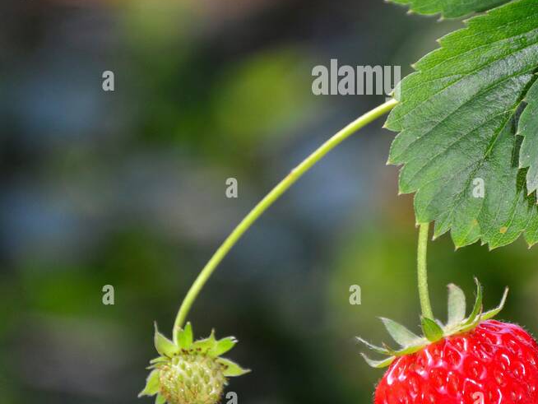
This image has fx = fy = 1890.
Operator: please estimate depth for the unripe green strawberry at (190, 372)
a) 322 mm
b) 136 mm
c) 209 mm
Robot: a
Operator: I'd like the distance from the camera to the ripe red strawberry at (466, 401).
a) 209 mm
b) 337 mm
Robot: b
Operator: Can you tell how far the strawberry calyx at (433, 326) is from the camera?
a) 158 mm
b) 232 mm
c) 108 mm
d) 341 mm
Robot: d
Operator: Looking at this photo, what's the depth of the spot at (505, 188)?
a) 638 mm
b) 307 mm
Robot: b
Operator: The unripe green strawberry at (190, 372) from the strawberry calyx at (433, 326), distance?
a) 68 mm
b) 99 mm
c) 47 mm
Robot: c
Operator: How much distance lies between the ripe red strawberry at (466, 401) and the spot at (484, 338), point to point? (in millimeters)
Robot: 13 mm
